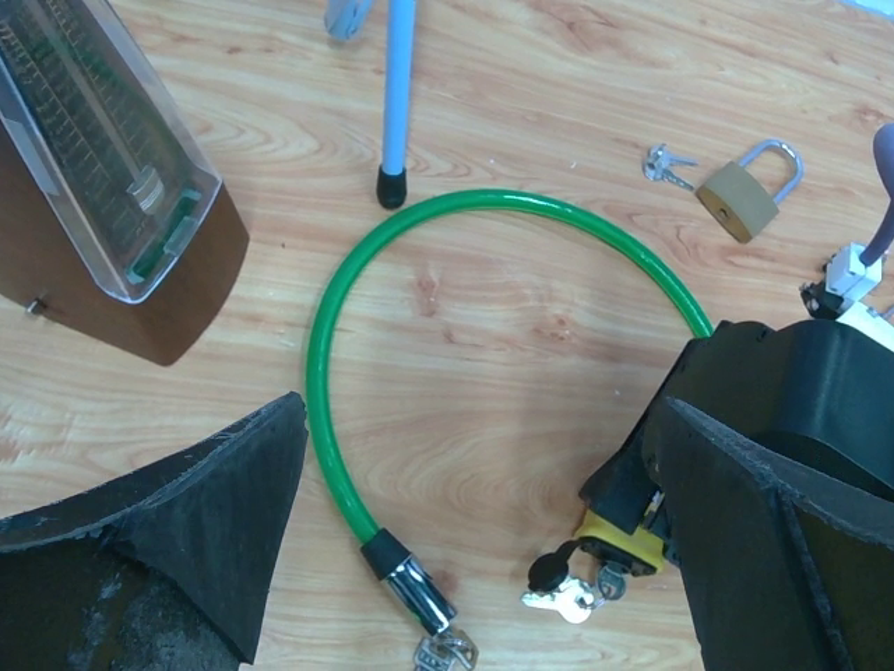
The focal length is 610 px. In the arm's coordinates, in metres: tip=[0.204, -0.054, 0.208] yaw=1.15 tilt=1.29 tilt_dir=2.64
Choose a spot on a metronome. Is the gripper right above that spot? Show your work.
Metronome: pixel (92, 154)
Where the gripper would land: (379, 506)
Offset right in the picture: about -0.128 m
Offset up in the picture: about 0.103 m
Picture right, in the arm's axes = (cos(yaw), sin(yaw)) = (cos(1.15), sin(1.15)) = (0.408, 0.913)
Picture up, in the arm's axes = (-sin(yaw), cos(yaw)) = (-0.913, 0.408)
Move = offset right * picture right + offset up * picture up = -0.128 * (0.408, 0.913) + 0.103 * (-0.913, 0.408) = (-0.146, -0.075) m
Target = tip + move = (0.204, -0.054) + (-0.146, -0.075) = (0.058, -0.129) m
Length of the move = sqrt((-0.146)^2 + (-0.075)^2) = 0.164 m
Lined up (within 0.02 m)? 0.164 >= 0.02, so no
